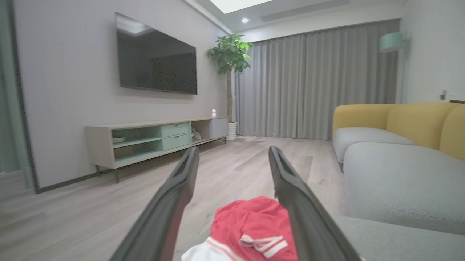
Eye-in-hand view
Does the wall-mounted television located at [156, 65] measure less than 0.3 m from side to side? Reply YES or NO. NO
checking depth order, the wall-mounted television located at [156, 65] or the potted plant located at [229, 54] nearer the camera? the wall-mounted television
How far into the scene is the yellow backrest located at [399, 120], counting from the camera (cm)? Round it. The camera is 188 cm from the yellow backrest located at [399, 120].
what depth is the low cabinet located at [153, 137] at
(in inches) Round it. I'd say 77 in.
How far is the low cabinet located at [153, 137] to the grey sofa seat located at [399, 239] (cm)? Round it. About 203 cm, straight-line.
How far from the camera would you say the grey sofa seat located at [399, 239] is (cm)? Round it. It's 33 cm away.
